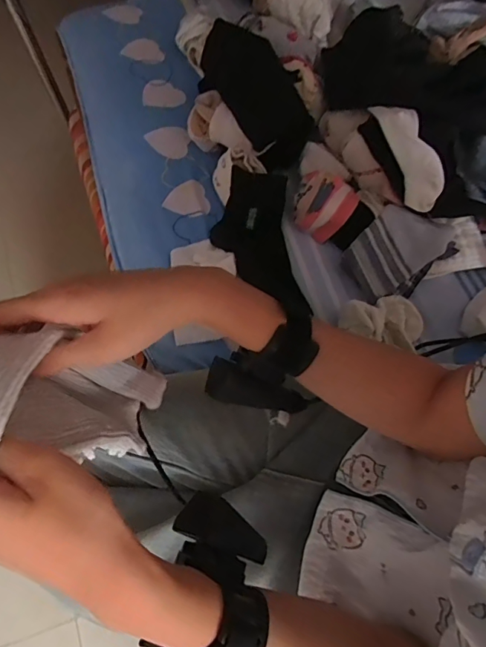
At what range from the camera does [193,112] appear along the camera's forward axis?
1.925 feet

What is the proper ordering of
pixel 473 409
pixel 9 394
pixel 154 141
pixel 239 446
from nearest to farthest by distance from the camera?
1. pixel 9 394
2. pixel 473 409
3. pixel 239 446
4. pixel 154 141

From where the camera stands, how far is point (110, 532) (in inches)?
8.88

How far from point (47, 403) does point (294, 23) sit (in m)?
0.557

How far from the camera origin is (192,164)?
621mm

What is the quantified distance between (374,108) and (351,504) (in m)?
0.443

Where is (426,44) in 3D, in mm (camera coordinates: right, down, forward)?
(241, -368, 589)

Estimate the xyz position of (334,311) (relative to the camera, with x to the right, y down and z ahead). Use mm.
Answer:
(114, -15, 559)

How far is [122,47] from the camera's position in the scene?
713mm

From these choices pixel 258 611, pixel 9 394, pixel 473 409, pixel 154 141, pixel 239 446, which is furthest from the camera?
pixel 154 141

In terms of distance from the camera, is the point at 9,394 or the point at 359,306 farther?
the point at 359,306

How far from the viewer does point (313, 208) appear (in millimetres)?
552

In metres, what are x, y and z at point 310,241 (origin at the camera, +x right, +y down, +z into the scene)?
(0.087, -0.106, 0.579)

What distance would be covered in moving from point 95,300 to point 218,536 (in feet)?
0.567

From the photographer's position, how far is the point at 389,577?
0.347 metres

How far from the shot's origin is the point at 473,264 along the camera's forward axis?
0.559m

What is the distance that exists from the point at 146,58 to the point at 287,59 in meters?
0.253

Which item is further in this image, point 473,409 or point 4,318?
point 473,409

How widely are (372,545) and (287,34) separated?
22.88 inches

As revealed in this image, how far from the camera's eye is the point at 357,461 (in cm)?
39.7

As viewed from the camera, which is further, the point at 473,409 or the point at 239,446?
the point at 239,446

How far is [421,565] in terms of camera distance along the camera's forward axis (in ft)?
1.048

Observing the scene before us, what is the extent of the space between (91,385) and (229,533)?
6.10 inches
